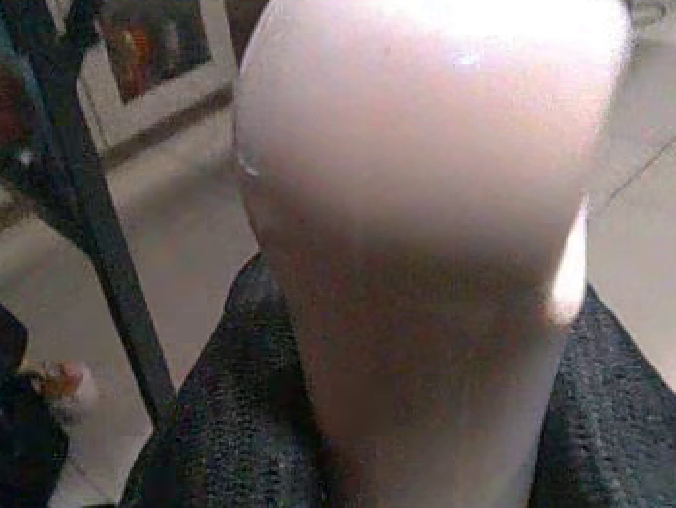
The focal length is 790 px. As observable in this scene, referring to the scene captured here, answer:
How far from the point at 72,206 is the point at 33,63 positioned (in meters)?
0.14

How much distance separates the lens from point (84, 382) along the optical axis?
0.98 metres

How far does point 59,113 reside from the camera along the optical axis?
0.51 m

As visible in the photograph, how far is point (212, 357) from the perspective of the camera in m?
0.07

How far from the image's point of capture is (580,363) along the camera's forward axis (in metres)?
0.07

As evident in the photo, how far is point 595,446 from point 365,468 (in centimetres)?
1.8

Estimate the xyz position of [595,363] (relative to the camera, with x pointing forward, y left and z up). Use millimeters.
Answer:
(67, -22, -9)

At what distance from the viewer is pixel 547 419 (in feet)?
0.22

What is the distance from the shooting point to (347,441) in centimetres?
6.1

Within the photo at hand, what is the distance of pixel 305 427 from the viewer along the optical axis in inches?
2.49

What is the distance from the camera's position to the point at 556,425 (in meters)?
0.07

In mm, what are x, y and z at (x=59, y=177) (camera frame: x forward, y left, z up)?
(587, 208, 57)

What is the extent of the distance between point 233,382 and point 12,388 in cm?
93.4

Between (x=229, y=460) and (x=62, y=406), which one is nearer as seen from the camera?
(x=229, y=460)

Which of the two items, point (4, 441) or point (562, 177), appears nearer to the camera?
point (562, 177)

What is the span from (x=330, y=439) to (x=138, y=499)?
0.02m

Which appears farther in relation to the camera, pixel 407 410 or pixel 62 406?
pixel 62 406
